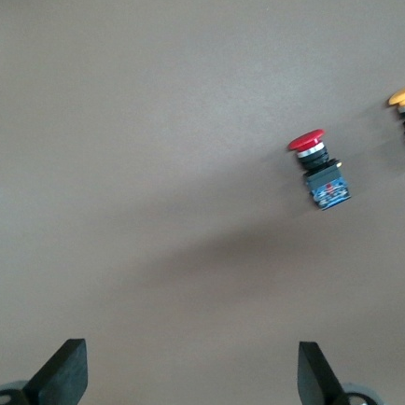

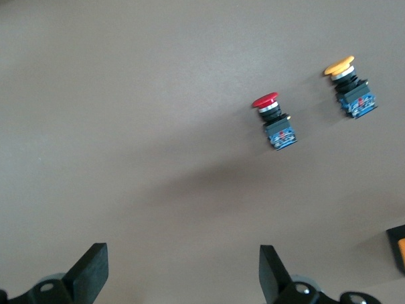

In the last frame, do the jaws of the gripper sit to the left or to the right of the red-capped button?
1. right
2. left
2
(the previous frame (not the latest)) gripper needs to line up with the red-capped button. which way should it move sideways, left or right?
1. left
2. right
2
